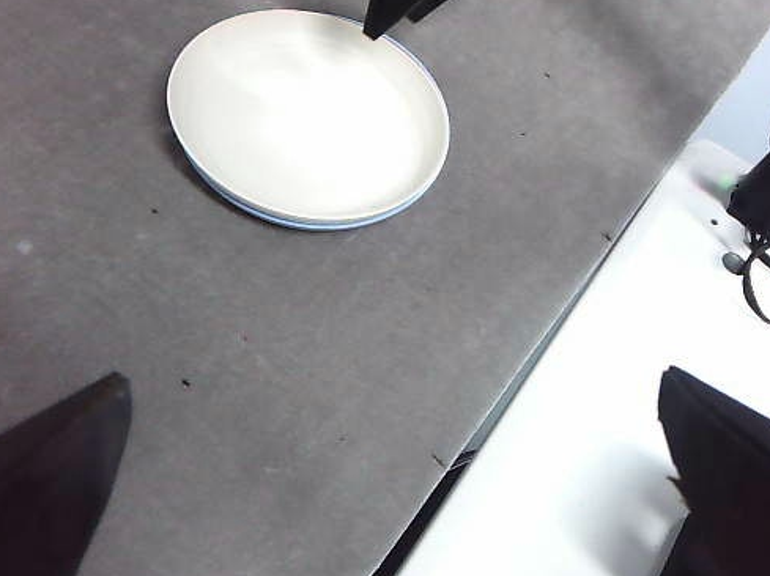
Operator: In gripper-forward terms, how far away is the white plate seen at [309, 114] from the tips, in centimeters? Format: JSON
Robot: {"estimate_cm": 42.5}
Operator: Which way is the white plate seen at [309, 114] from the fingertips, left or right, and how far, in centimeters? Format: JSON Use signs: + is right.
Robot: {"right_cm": -6.7}
